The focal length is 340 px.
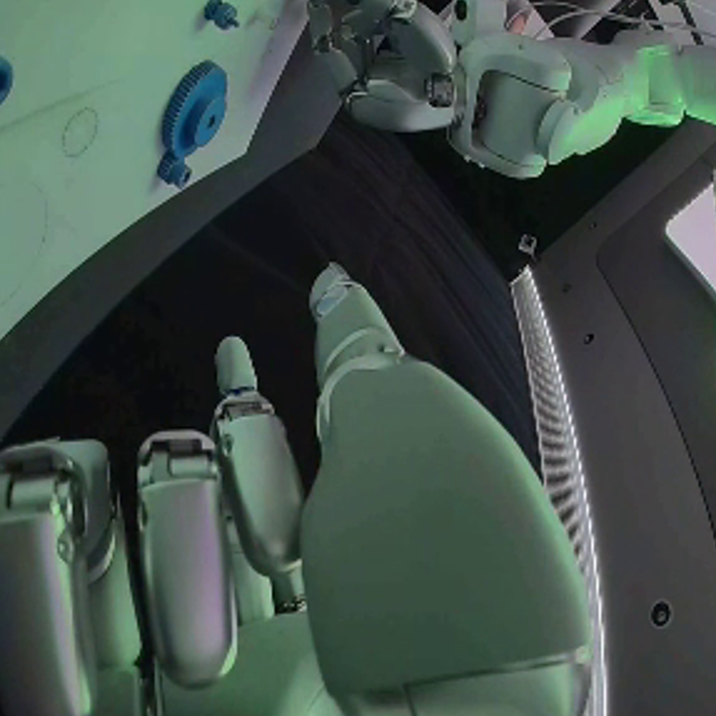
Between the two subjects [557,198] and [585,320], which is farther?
[557,198]

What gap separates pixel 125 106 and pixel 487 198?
2.58 metres

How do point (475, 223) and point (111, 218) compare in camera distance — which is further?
point (475, 223)

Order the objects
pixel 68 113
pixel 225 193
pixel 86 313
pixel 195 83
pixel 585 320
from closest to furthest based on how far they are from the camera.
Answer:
1. pixel 68 113
2. pixel 195 83
3. pixel 86 313
4. pixel 225 193
5. pixel 585 320

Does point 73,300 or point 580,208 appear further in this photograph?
point 580,208

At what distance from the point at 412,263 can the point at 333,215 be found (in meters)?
0.48

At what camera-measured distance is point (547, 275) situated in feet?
7.46

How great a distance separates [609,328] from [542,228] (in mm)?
982

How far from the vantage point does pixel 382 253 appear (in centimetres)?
134.6

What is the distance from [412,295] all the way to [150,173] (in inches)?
48.35

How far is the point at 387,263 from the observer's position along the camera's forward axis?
1.34 metres

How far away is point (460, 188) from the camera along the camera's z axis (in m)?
2.33

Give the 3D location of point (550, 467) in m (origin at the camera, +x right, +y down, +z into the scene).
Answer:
(0.952, 0.402, 1.466)

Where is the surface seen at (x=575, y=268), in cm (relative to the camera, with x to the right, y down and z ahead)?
(152.2, -53.9, 209.4)

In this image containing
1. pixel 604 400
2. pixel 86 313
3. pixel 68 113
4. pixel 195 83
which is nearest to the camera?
pixel 68 113

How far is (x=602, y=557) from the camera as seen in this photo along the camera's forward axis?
104.4 cm

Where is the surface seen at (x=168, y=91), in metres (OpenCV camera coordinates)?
(-0.113, -0.138, 0.167)

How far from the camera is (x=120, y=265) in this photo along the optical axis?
9.72 inches

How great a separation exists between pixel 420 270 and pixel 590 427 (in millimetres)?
1028

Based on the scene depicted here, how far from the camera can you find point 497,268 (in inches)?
100.92

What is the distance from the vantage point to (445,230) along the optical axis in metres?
2.13

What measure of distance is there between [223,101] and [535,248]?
8.738 ft

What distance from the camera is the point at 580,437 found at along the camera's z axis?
1.43m
